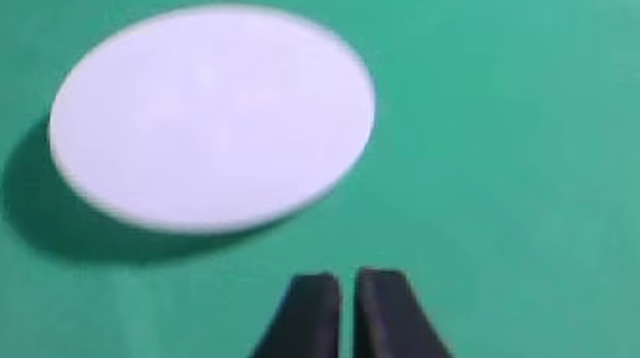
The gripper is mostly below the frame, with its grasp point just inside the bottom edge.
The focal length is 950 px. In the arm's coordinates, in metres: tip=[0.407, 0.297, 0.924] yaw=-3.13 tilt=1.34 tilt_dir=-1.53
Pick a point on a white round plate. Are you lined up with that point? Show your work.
White round plate: at (211, 118)
Where the gripper would land if lowered vertically: below the picture
Gap right in the picture ≈ -0.060 m
Gap up in the picture ≈ 0.201 m
Picture right, in the arm's axes = (cos(yaw), sin(yaw)) = (cos(-3.13), sin(-3.13)) = (-1.000, -0.012)
Picture up, in the arm's axes = (-sin(yaw), cos(yaw)) = (0.012, -1.000)
Move = gap right * picture right + gap up * picture up = -0.060 * (-1.000, -0.012) + 0.201 * (0.012, -1.000) = (0.062, -0.200) m
Target = tip + move = (0.407, 0.297) + (0.062, -0.200) = (0.469, 0.097) m
Length of the move = sqrt(0.062^2 + (-0.200)^2) = 0.209 m
Lined up (within 0.02 m)? 0.209 >= 0.02, so no
